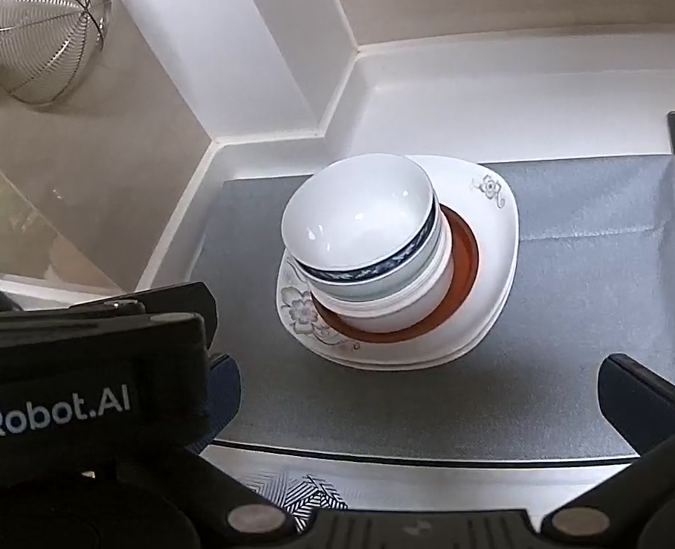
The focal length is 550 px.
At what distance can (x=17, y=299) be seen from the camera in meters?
0.666

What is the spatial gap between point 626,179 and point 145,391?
18.76 inches

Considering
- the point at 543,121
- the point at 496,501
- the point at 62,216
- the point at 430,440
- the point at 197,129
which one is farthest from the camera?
the point at 197,129

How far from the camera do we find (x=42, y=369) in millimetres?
77

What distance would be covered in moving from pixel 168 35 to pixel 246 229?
0.223 meters

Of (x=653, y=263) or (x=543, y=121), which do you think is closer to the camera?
(x=653, y=263)

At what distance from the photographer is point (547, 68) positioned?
1.859 ft

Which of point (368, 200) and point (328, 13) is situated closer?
point (368, 200)

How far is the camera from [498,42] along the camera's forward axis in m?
0.563

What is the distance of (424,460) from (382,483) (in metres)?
0.038

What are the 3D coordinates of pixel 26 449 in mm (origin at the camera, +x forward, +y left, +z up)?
(71, 48, -27)

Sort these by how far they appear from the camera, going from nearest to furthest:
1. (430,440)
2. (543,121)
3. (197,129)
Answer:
(430,440) < (543,121) < (197,129)

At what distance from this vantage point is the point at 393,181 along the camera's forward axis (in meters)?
0.431

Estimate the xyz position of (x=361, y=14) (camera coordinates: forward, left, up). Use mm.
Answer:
(595, -21, 301)

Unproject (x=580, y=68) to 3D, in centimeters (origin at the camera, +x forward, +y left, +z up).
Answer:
(55.0, -27.0, 23.1)

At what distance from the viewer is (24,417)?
7.3 cm

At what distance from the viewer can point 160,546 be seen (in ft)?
0.182

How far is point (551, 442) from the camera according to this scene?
14.47 inches

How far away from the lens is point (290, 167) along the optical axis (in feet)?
2.036

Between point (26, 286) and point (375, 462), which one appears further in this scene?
point (26, 286)

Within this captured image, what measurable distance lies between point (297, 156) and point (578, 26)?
0.347 metres

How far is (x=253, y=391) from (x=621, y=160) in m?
0.403

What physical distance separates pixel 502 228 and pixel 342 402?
200mm
